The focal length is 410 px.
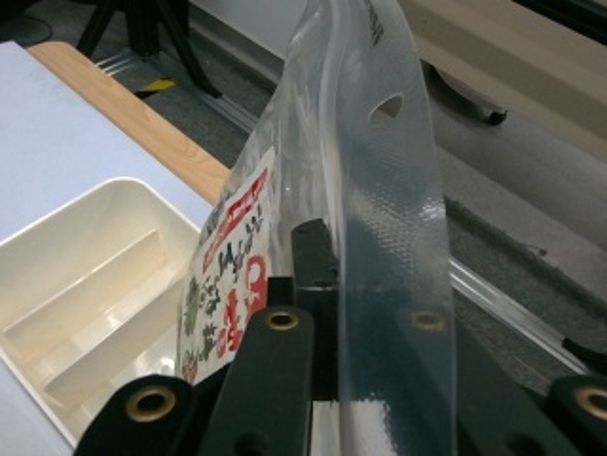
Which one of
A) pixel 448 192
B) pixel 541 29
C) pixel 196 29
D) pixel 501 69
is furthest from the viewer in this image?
pixel 196 29

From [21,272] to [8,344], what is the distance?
5.0cm

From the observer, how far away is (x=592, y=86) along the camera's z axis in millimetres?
1034

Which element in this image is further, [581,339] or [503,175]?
[503,175]

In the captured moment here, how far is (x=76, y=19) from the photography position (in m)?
1.571

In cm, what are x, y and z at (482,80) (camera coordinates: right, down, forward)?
(51.1, -42.0, 118.4)

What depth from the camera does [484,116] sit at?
168.3 centimetres

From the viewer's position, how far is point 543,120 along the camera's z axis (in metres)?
1.145

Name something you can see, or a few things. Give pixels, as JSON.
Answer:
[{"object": "divided bin", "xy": [52, 285]}]

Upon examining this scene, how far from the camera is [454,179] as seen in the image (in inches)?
56.62

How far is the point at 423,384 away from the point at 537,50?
125.1cm

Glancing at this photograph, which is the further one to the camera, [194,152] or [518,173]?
[518,173]

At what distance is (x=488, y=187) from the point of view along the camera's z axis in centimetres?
144.3

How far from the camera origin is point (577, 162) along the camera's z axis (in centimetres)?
162.1

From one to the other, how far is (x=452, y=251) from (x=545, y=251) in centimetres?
32.2

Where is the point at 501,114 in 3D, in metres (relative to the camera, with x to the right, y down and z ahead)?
(0.789, -0.450, 1.656)

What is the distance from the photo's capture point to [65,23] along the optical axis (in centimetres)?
154.8

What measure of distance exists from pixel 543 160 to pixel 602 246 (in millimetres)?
387
